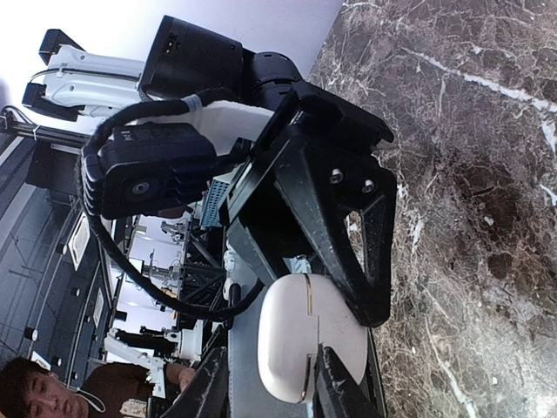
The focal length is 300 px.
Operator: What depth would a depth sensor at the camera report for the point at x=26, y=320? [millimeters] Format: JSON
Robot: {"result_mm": 2735}
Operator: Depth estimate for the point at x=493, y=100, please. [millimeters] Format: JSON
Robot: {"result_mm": 155}
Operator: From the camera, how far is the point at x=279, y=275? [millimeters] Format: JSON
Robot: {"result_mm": 137}
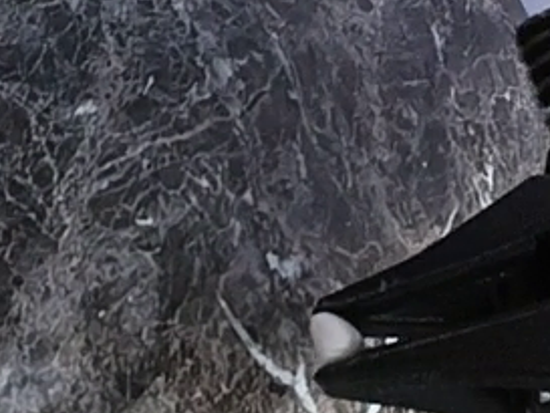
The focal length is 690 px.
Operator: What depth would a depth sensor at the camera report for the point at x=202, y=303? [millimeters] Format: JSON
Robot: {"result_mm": 224}
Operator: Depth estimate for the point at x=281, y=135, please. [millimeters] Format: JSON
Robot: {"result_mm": 278}
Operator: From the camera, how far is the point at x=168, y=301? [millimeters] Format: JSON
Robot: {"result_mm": 214}
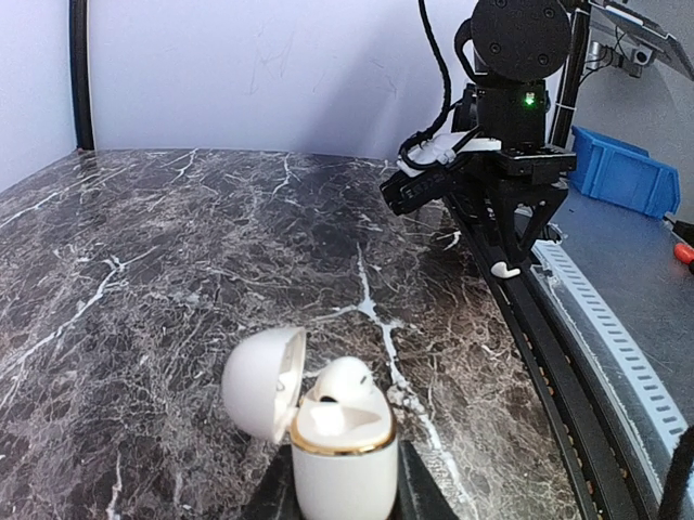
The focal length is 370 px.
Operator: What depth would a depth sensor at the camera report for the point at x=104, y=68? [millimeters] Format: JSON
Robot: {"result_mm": 615}
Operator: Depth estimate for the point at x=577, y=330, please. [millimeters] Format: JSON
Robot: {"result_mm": 258}
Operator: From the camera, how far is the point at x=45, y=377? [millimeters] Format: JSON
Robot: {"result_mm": 180}
